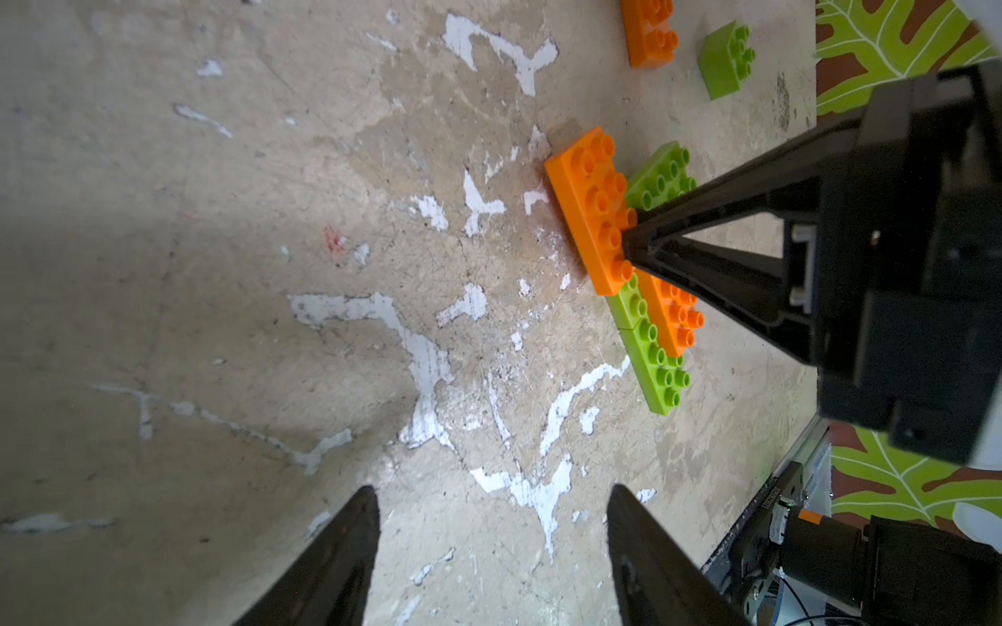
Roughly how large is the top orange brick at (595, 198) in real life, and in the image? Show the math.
Actual size ~ 6.2 cm
Edges: (574, 142), (628, 280)
Apparent size = sqrt((628 - 574)**2 + (280 - 142)**2) = 148 px
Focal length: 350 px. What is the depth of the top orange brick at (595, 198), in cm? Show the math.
Distance from the camera = focal length * actual size / apparent size = 350 * 6.2 / 148 = 14.7 cm
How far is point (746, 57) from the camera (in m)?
0.251
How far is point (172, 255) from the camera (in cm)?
8.3
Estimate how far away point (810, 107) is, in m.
0.448
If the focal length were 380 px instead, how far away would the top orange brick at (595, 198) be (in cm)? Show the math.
Distance from the camera = focal length * actual size / apparent size = 380 * 6.2 / 148 = 15.9 cm
